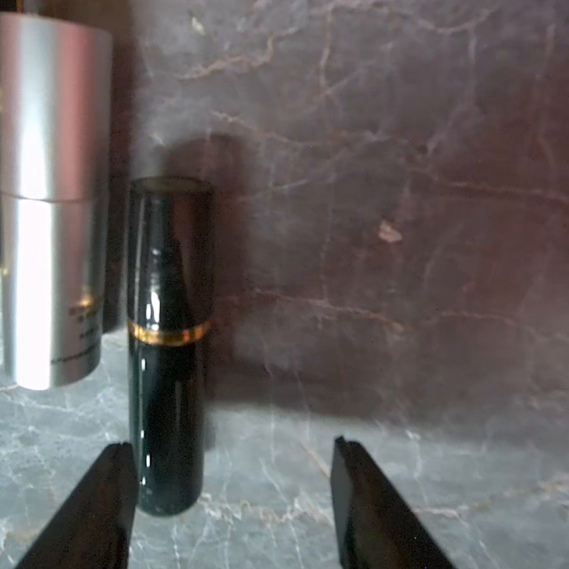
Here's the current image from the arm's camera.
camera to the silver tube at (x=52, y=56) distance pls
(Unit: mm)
about 81 mm

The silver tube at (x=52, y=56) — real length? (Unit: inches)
about 3 in

